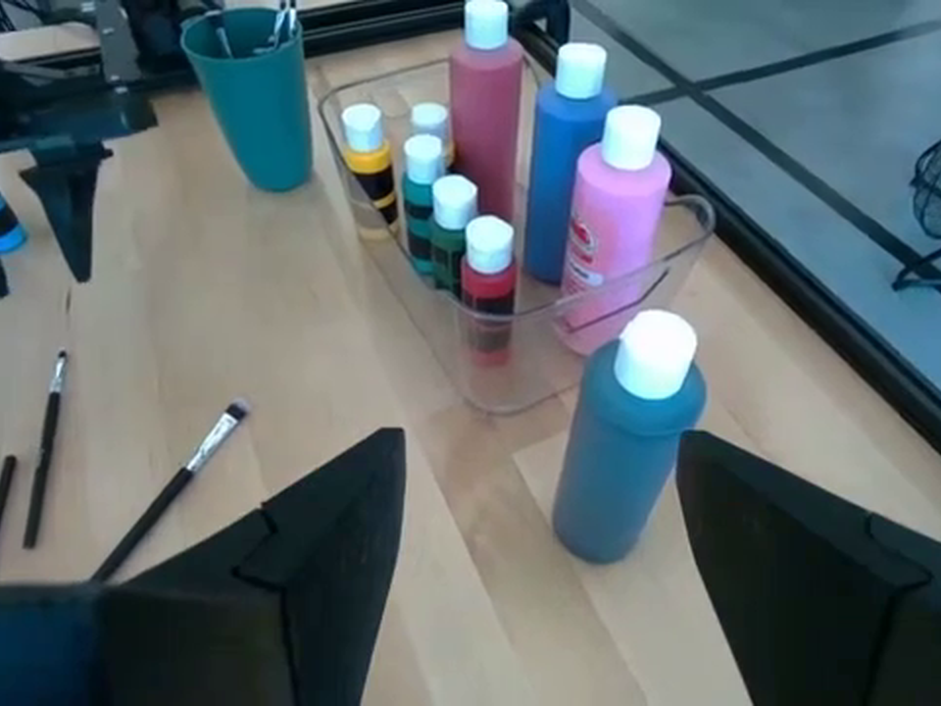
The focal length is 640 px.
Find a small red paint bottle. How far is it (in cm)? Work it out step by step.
Position in the image: (489, 267)
Opposite edges: (463, 291), (514, 291)
Size in the image = 514 − 463 = 51 px
Physical size ≈ 3.0 cm
Distance = focal length × physical size ÷ size in the image = 640 × 3.0 ÷ 51 = 37.6 cm
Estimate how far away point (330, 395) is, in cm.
41.3
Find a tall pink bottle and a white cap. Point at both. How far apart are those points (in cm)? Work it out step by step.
Tall pink bottle: pixel (485, 61), depth ≈ 40.9 cm
White cap: pixel (655, 353), depth ≈ 23.2 cm
Gap in the image plane ≈ 19.7 cm
Depth gap = 40.9 − 23.2 = 17.7 cm
Straight-line distance = √(gap in the image plane² + depth gap²) = √(19.7² + 17.7²) = 26.5 cm
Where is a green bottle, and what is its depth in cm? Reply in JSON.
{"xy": [455, 193], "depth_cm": 38.2}
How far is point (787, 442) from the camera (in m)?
0.396
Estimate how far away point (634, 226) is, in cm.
34.3
